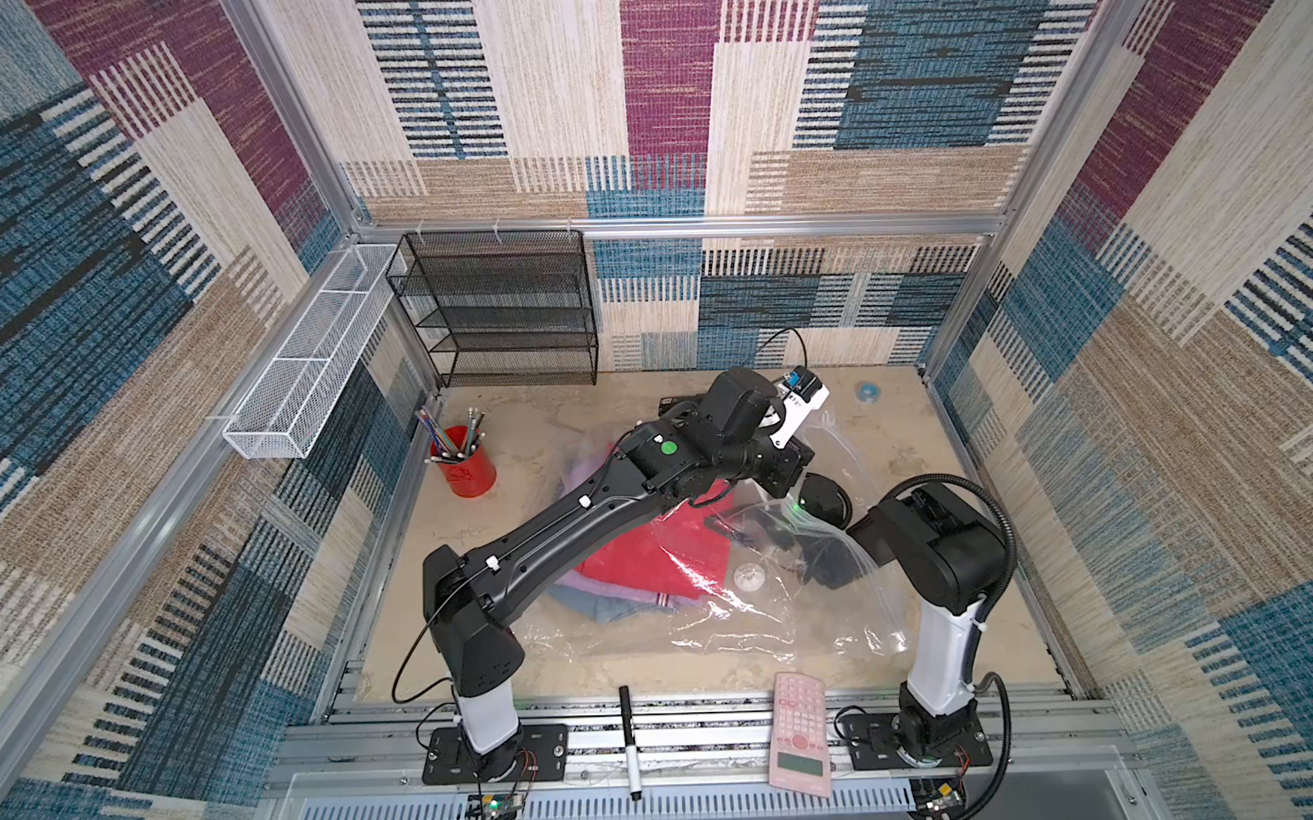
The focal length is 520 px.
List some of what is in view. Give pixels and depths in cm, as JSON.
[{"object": "pink calculator", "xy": [799, 707], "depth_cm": 77.4}, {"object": "blue tape roll", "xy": [868, 393], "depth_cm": 118.5}, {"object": "red pen cup", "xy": [473, 477], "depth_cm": 98.6}, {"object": "pens in cup", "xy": [472, 434], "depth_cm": 94.0}]
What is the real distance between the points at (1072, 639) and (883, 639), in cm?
42.8
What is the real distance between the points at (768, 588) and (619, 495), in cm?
47.4
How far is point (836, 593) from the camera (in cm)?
77.9
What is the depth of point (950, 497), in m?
0.591
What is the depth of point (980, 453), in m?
1.085
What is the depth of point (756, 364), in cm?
126.3
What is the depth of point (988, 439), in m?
1.064
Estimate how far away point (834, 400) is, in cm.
118.9
